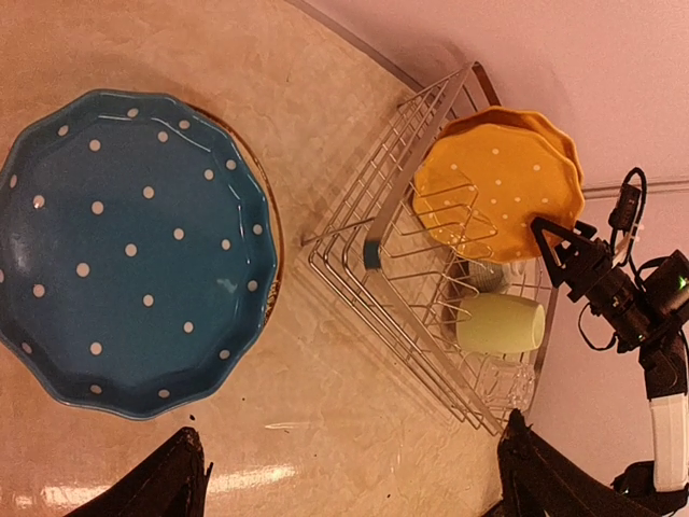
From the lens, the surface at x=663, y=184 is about 65.2 cm away.
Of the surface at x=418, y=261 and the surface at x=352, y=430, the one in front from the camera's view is the surface at x=352, y=430.
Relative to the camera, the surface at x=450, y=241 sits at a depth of 46.6 cm.
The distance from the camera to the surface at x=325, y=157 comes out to 35.9 cm.
